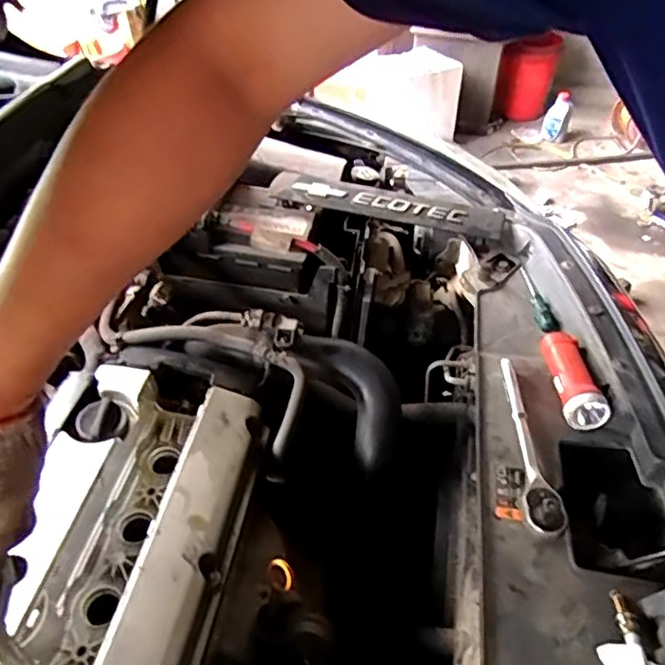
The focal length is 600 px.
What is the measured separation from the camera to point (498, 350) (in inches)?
28.67

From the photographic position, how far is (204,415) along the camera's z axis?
681 millimetres

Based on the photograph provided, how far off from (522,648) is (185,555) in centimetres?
30.8

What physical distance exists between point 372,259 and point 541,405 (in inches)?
15.24

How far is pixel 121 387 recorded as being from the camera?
2.289 feet

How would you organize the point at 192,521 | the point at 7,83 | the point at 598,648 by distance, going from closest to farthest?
1. the point at 598,648
2. the point at 192,521
3. the point at 7,83

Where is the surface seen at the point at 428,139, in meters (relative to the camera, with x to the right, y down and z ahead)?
(0.438, -0.881, 2.737)

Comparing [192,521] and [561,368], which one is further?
[561,368]

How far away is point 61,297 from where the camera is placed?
0.360 m

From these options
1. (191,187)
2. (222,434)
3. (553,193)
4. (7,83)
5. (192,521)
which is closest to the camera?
(191,187)

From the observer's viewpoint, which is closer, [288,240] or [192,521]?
[192,521]

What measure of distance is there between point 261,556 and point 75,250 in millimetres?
485

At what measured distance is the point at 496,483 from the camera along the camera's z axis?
1.941 ft

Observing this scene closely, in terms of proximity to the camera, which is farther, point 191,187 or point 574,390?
point 574,390

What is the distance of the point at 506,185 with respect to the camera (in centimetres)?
260.5

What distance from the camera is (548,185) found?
2.556 metres

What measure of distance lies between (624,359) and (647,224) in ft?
6.359

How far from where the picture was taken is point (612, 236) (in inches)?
90.35

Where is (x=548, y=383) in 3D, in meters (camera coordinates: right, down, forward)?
(0.243, 0.058, 0.676)

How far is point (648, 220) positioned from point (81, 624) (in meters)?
2.401

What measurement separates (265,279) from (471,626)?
0.538 m

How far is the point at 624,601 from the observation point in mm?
498

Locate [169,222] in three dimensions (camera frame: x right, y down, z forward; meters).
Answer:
(-0.107, -0.072, 0.392)
